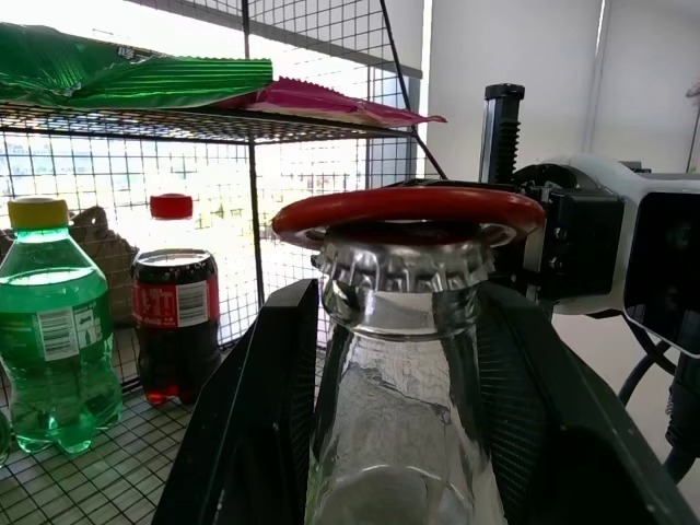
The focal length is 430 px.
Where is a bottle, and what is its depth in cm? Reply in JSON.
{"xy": [55, 303], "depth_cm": 24.7}
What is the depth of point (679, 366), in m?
0.123
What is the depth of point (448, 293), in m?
0.074
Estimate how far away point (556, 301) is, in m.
0.146
